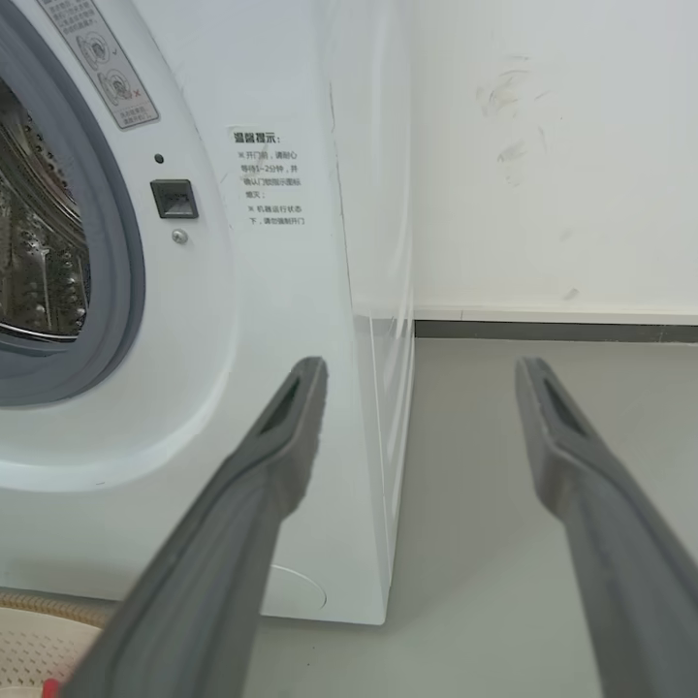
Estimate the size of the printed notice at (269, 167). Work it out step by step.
Actual size ≈ 4.9 cm
Opposite edges: (263, 129), (279, 229)
Apparent size = √((279 - 263)² + (229 - 129)²) = 101 px
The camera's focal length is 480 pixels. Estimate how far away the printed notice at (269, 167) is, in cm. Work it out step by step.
Distance from the camera = focal length × actual size / apparent size = 480 × 4.9 / 101 = 23.3 cm
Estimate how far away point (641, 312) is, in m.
0.934
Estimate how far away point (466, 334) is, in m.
1.012
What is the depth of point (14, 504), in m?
0.435
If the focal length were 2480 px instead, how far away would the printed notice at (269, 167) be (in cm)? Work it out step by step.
Distance from the camera = focal length × actual size / apparent size = 2480 × 4.9 / 101 = 120.3 cm
